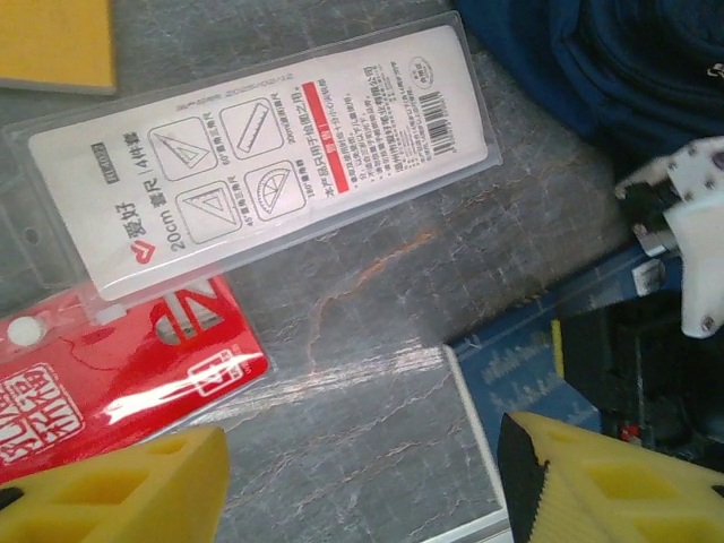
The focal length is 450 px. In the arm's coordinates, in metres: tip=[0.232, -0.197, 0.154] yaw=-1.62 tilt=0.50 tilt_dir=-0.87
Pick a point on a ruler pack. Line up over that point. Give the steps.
Ruler pack: at (272, 158)
Spot straight below the gripper: (259, 311)
Offset right in the image ≈ 0.007 m
Offset up in the image ≈ 0.075 m
Image right, in the arm's axes = (cos(yaw), sin(yaw)) = (cos(-1.62), sin(-1.62)) = (-0.049, -0.999)
Image up, in the arm's axes = (-sin(yaw), cos(yaw)) = (0.999, -0.049)
Move = offset right * image right + offset up * image up = 0.007 * (-0.049, -0.999) + 0.075 * (0.999, -0.049) = (0.075, -0.011) m
Goal = tip + move = (0.232, -0.197) + (0.075, -0.011) = (0.307, -0.208) m
Length of the move = sqrt(0.075^2 + (-0.011)^2) = 0.076 m
Lined up already (within 0.02 m)? 0.076 >= 0.02, so no
